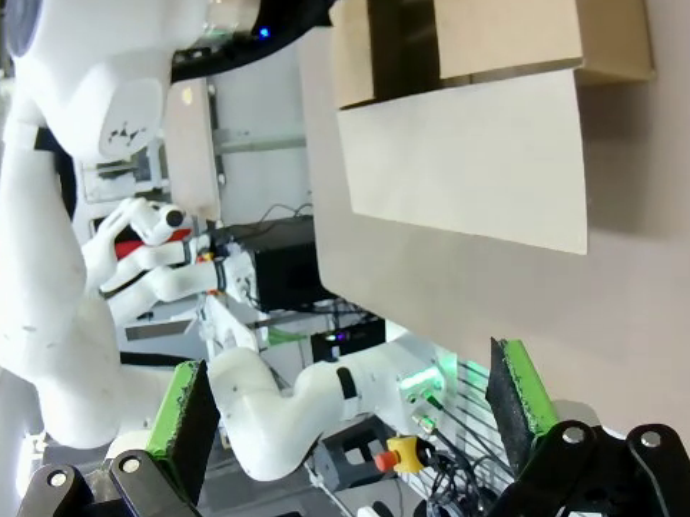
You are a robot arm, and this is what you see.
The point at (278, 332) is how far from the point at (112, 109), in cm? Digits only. 297.7
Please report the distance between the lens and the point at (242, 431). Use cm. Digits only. 75.1
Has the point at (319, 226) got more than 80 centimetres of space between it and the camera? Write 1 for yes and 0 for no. 1
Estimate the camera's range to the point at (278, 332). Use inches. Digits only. 126.5
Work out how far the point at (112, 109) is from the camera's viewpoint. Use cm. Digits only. 30.2
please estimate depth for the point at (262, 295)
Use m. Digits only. 1.900
